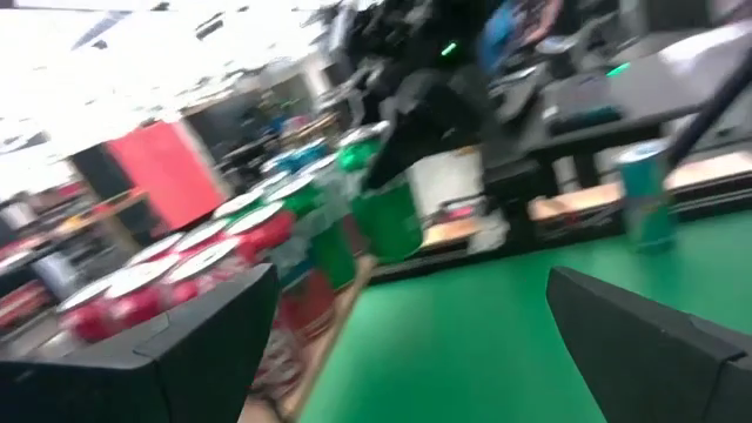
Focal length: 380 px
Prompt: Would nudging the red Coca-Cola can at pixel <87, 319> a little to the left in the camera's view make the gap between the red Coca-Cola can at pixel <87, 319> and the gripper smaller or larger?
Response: larger

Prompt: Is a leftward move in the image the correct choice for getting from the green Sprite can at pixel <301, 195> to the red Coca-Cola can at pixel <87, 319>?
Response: yes

